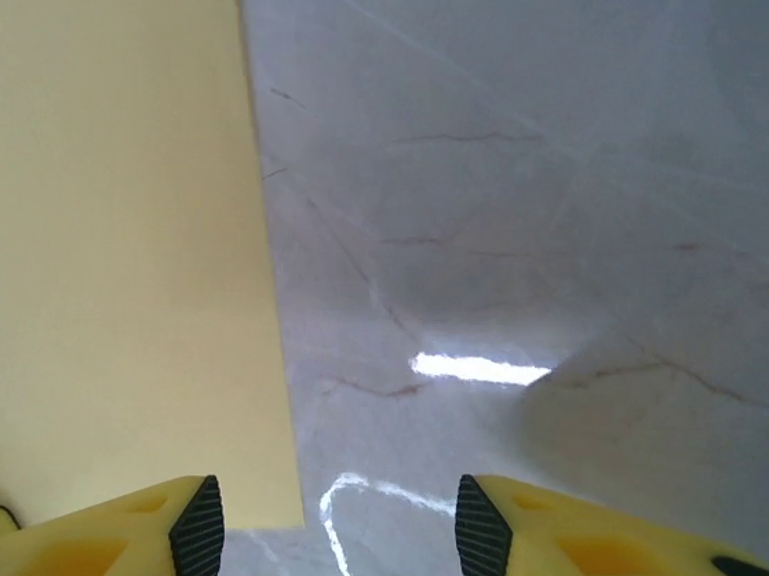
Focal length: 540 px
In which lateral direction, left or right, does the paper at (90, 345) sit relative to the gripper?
left
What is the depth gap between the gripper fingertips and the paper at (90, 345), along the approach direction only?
5.0 cm
